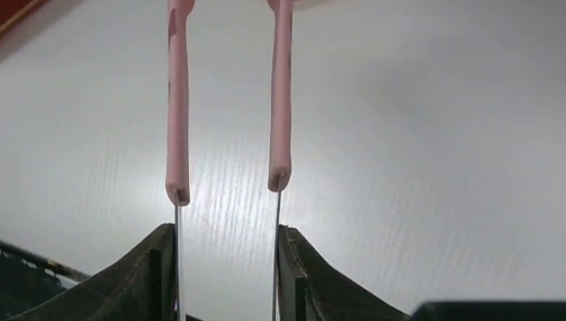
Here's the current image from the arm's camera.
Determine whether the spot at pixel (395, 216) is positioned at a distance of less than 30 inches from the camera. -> Yes.
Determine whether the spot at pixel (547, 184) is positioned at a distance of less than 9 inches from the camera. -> No.
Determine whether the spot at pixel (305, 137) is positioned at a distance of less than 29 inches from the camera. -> Yes.
